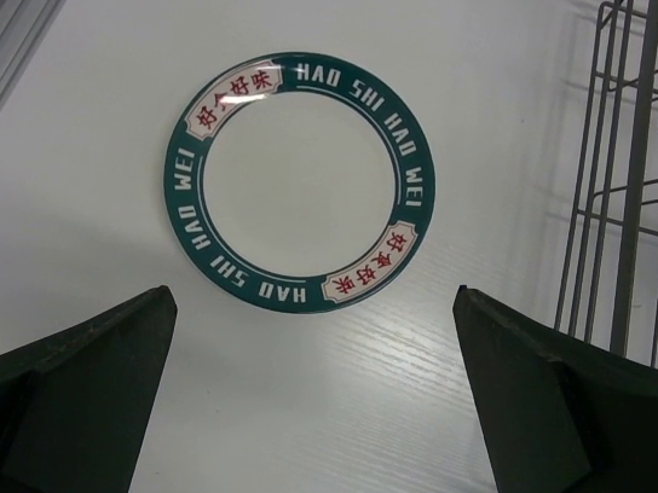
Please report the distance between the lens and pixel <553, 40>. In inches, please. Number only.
14.5

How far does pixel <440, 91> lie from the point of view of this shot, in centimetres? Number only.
34.9

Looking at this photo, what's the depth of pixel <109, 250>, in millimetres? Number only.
307

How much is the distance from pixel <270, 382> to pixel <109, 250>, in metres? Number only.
0.134

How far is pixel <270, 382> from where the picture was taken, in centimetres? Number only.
30.5

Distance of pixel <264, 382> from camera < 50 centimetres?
Yes

